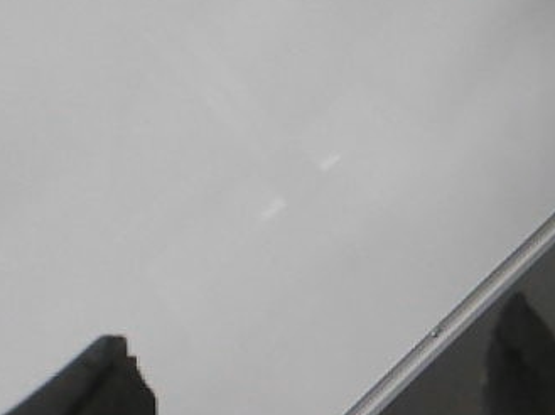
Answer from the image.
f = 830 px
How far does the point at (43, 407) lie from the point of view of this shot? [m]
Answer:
0.094 m
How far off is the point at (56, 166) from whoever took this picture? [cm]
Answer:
33.1 cm
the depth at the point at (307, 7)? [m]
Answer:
0.358 m
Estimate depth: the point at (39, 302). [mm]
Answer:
348 mm
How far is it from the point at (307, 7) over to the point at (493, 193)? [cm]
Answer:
16.0 cm
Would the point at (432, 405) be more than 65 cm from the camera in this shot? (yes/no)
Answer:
Yes
